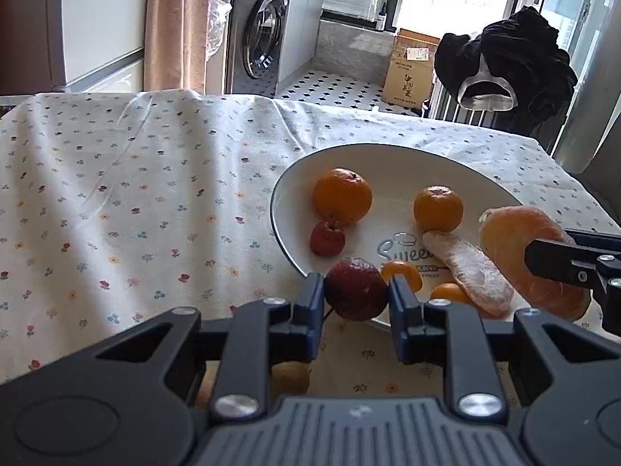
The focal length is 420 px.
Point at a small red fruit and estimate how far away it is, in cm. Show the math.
Pixel: (328, 238)
Edge pixels: (311, 233), (343, 248)
Size in pixels = sqrt((343 - 311)**2 + (248 - 233)**2) = 35 px
Physical size ~ 2.5 cm
Depth = focal length * physical size / size in pixels = 420 * 2.5 / 35 = 30.0 cm
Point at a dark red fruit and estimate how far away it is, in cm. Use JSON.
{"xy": [358, 289], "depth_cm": 14.1}
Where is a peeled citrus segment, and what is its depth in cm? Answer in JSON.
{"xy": [470, 268], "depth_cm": 27.0}
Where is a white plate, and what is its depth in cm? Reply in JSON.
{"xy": [302, 170], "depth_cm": 31.9}
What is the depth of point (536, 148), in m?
0.565
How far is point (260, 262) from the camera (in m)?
0.279
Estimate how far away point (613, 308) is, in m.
0.130
